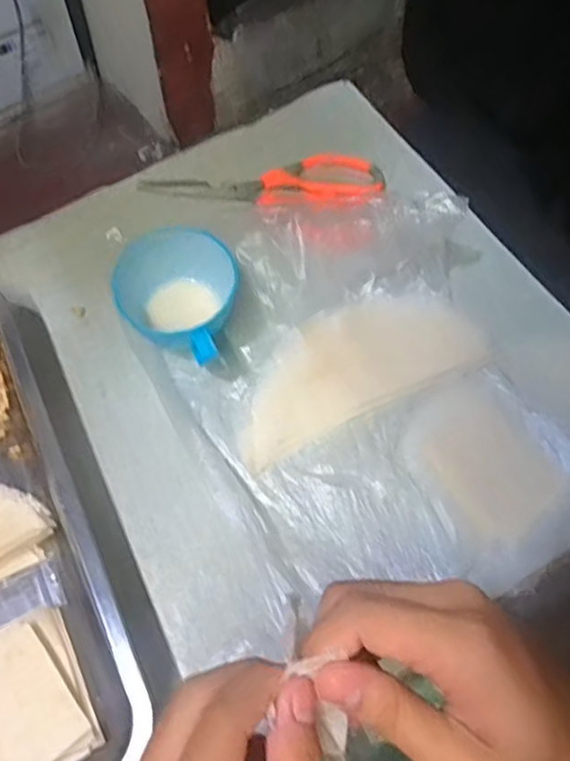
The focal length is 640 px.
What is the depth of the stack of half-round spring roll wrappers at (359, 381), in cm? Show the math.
Opposite edges: (241, 450), (480, 329)
Physical size parallel to the image plane ~ 19.7 cm
Apparent size = sqrt((480 - 241)**2 + (450 - 329)**2) = 268 px
Distance from the camera = focal length * physical size / apparent size = 640 * 19.7 / 268 = 47.0 cm
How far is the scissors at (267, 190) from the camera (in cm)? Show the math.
Opposite edges: (136, 186), (385, 178)
Physical size parallel to the image plane ~ 21.0 cm
Apparent size = sqrt((385 - 136)**2 + (186 - 178)**2) = 249 px
Distance from the camera = focal length * physical size / apparent size = 640 * 21.0 / 249 = 54.0 cm
